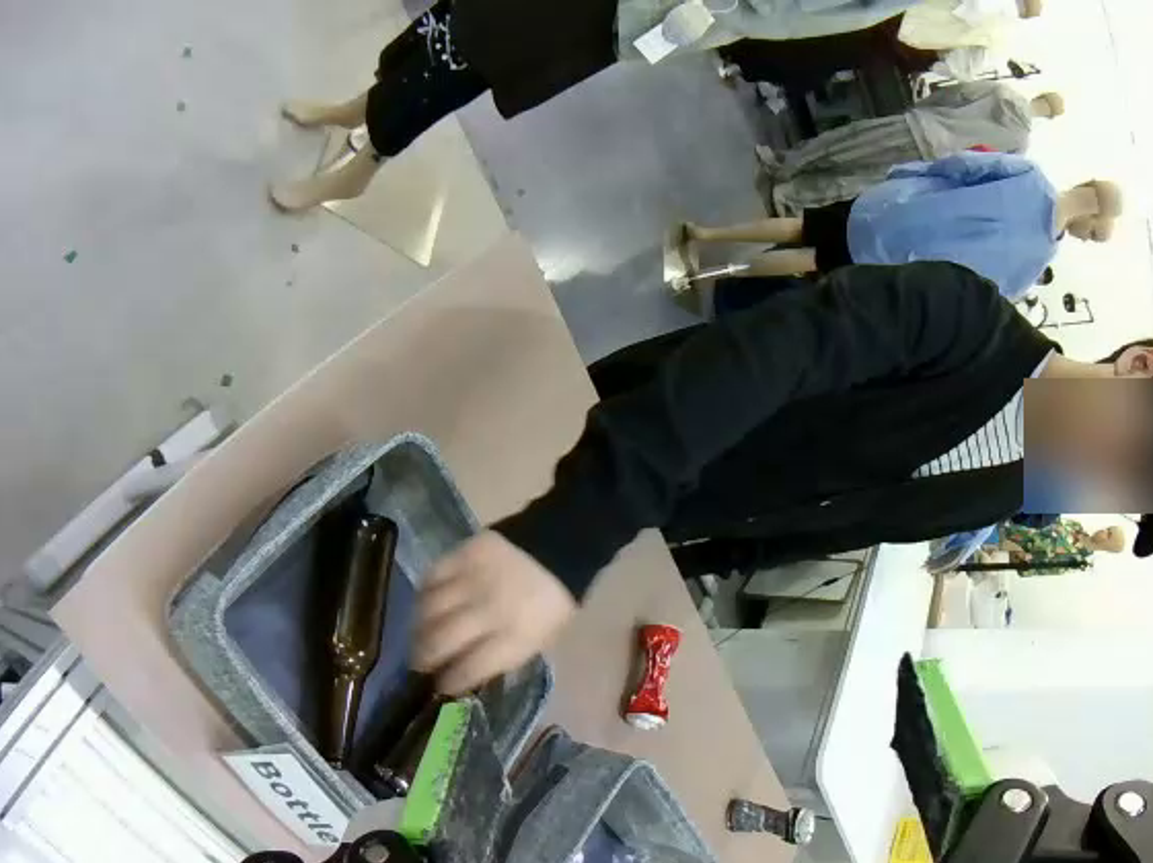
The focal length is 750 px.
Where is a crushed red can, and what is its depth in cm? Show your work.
Location: (646, 709)
Endpoints: (644, 729), (659, 625)
Span in the image = √((659 - 644)² + (729 - 625)²) = 105 px
True span ≈ 12.7 cm
Depth = focal length × true span / span in the image = 750 × 12.7 / 105 = 90.7 cm
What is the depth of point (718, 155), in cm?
321.4
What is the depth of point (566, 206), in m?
2.215
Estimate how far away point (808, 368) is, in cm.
65.5
